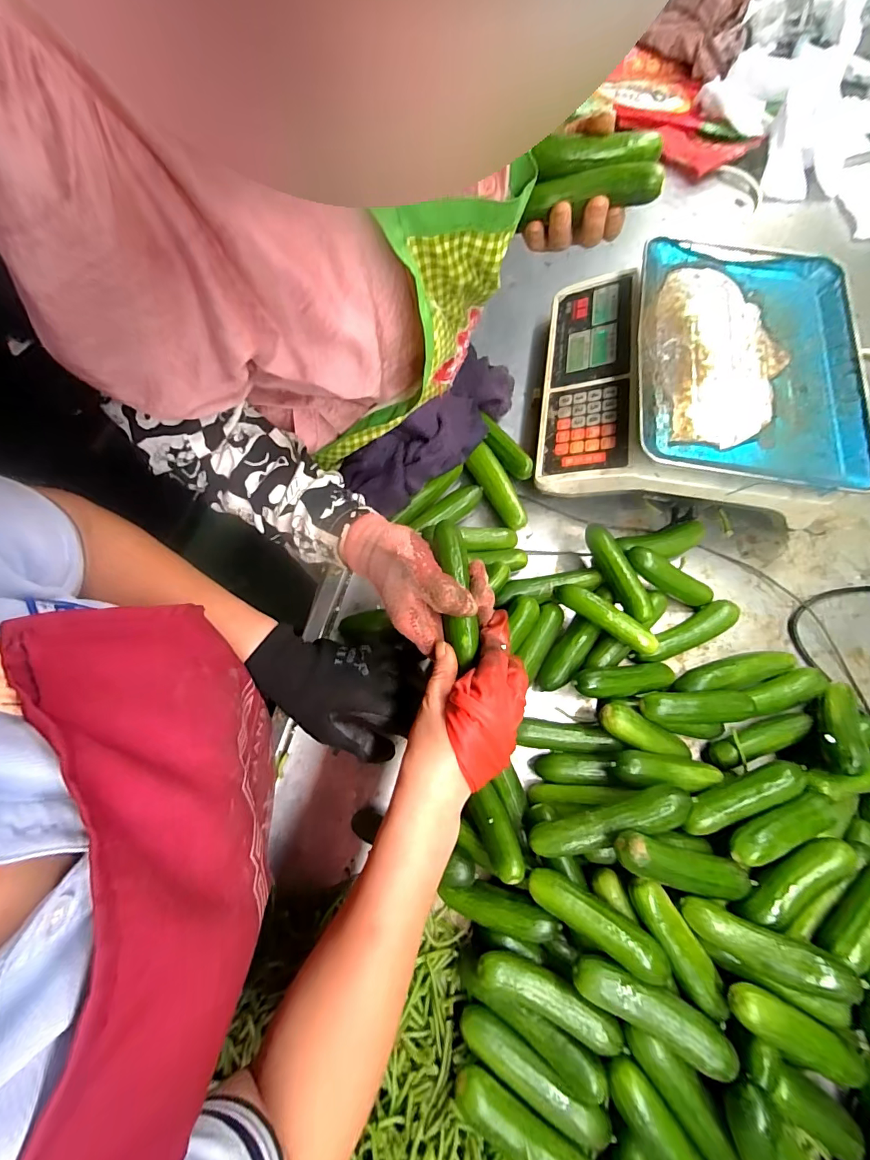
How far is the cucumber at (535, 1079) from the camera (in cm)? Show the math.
Edges: (461, 1016), (607, 1145)
Physical span: about 15.1 cm
Span in the image = sqrt((607 - 461)^2 + (1145 - 1016)^2) = 195 px
Focal length: about 430 px
Distance from the camera = focal length * physical span / span in the image = 430 * 15.1 / 195 = 33.3 cm
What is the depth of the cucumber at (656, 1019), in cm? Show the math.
Edges: (576, 963), (739, 1066)
Physical span: about 14.2 cm
Span in the image = sqrt((739 - 576)^2 + (1066 - 963)^2) = 193 px
Distance from the camera = focal length * physical span / span in the image = 430 * 14.2 / 193 = 31.6 cm
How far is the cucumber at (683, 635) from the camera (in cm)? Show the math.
Edges: (640, 661), (736, 605)
Physical span: about 12.3 cm
Span in the image = sqrt((736 - 640)^2 + (661 - 605)^2) = 111 px
Distance from the camera = focal length * physical span / span in the image = 430 * 12.3 / 111 = 47.6 cm
